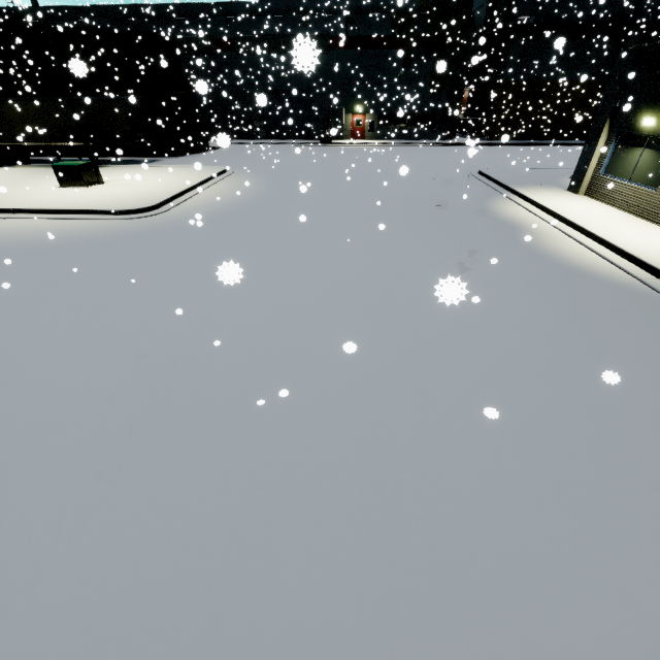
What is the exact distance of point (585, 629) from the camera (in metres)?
2.72

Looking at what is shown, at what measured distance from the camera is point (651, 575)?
3.02 metres

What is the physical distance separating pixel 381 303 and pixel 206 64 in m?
38.5

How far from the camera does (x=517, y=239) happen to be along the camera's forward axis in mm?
10453

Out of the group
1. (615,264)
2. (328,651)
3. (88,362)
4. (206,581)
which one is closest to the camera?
(328,651)

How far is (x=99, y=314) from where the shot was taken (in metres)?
6.88

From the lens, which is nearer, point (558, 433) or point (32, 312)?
point (558, 433)

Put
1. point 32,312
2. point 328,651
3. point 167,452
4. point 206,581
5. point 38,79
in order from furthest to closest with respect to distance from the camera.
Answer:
point 38,79, point 32,312, point 167,452, point 206,581, point 328,651

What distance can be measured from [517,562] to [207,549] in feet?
9.72

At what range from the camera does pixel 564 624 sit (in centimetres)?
274

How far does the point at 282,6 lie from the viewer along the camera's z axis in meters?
29.7

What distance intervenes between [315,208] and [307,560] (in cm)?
1273

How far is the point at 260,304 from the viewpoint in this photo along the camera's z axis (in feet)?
23.4

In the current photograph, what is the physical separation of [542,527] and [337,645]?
229 centimetres

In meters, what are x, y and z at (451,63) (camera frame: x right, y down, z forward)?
(11.43, -25.14, 31.12)

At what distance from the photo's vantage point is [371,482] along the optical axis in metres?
3.79

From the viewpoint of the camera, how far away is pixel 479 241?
1032cm

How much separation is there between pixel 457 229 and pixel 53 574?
12224 millimetres

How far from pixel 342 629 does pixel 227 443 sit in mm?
2291

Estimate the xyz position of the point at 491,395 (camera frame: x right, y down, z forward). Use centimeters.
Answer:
(239, 97, 489)

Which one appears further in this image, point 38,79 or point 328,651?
point 38,79

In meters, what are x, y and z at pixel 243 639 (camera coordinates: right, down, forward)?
(-0.70, 2.51, 2.68)

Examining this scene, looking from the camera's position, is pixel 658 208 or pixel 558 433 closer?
pixel 558 433
